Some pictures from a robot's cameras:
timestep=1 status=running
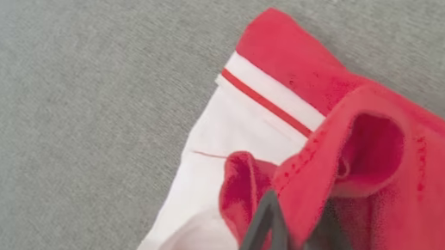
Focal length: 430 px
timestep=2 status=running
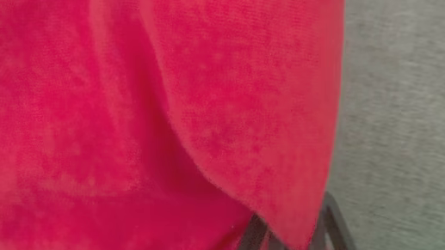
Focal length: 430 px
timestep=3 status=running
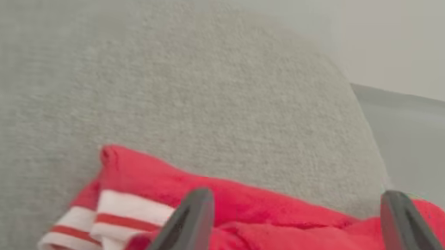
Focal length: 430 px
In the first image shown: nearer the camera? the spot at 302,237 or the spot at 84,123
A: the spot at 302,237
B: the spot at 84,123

A: the spot at 302,237

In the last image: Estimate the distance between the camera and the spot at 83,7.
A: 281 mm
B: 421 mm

A: 281 mm

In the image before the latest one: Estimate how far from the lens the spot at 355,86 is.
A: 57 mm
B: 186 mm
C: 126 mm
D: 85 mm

C: 126 mm

